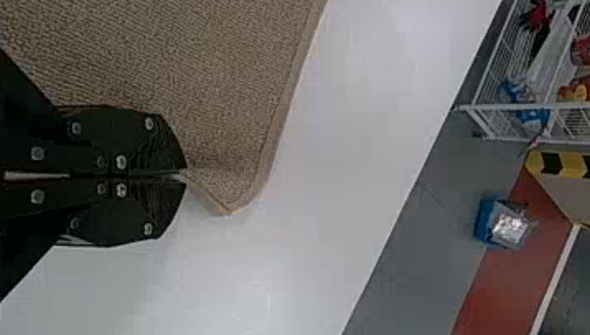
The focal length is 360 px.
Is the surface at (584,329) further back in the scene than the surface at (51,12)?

Yep.

